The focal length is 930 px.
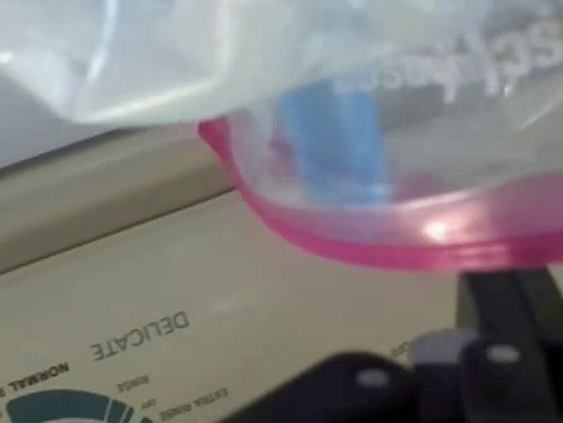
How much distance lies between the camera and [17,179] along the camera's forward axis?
0.309 meters

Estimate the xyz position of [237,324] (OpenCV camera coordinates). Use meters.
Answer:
(-0.014, 0.037, 0.308)

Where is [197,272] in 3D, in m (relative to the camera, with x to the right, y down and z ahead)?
(-0.028, 0.021, 0.316)

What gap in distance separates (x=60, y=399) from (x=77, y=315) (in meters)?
0.028

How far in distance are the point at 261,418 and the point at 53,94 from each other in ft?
0.595

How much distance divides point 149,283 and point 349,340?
0.070 m

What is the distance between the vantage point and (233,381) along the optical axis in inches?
12.00

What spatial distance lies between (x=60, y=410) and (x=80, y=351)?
2.0 cm

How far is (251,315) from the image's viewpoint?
30.9cm

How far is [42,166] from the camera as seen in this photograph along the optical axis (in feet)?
1.014

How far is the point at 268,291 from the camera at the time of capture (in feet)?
1.020

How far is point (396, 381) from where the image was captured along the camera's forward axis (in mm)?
118

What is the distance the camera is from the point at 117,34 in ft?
0.805

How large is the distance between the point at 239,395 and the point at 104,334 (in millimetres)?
49

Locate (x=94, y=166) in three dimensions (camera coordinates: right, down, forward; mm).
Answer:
(-62, -15, 313)

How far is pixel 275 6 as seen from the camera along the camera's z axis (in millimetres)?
218

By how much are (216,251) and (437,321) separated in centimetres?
7.8

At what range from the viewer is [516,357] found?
0.123 metres
